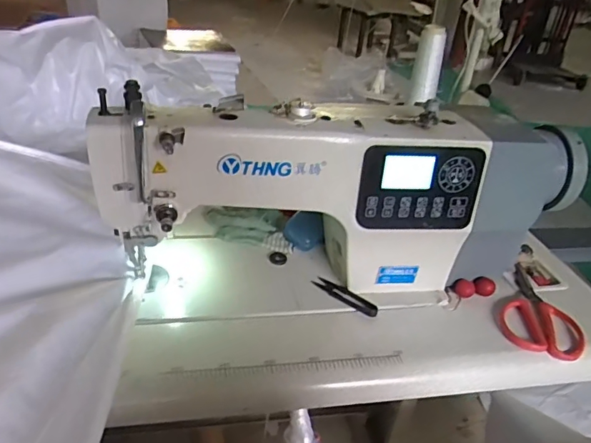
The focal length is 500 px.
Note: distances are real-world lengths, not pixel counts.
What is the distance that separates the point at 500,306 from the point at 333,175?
316mm

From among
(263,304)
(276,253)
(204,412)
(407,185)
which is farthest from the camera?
(276,253)

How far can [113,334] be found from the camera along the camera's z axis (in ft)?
1.702

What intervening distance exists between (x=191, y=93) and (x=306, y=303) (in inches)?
39.99

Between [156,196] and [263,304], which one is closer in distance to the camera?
[156,196]

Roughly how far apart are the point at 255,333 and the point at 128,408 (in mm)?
171

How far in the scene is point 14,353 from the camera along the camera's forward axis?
0.471 m

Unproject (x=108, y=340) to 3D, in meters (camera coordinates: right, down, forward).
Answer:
(-0.191, 0.122, 0.509)

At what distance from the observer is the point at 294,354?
589 mm

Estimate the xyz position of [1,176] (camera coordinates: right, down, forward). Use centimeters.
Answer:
(-40.1, -6.1, 67.1)

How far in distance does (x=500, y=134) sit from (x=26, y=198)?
645 millimetres

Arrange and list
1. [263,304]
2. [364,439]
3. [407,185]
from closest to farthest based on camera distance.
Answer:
[407,185] < [263,304] < [364,439]

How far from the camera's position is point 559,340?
66.7 centimetres

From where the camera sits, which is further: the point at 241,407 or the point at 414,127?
the point at 414,127

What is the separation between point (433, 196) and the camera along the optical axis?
622 millimetres

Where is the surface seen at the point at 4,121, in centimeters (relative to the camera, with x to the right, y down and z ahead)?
(-74.4, -25.7, 126.1)

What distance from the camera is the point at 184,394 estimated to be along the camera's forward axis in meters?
0.528

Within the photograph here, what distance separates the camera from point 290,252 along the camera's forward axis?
750mm

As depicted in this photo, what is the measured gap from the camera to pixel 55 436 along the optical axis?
396mm

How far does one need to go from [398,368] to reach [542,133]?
0.370 m

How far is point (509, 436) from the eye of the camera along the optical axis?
970 millimetres

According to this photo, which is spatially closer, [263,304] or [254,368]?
[254,368]

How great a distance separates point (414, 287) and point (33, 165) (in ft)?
1.878
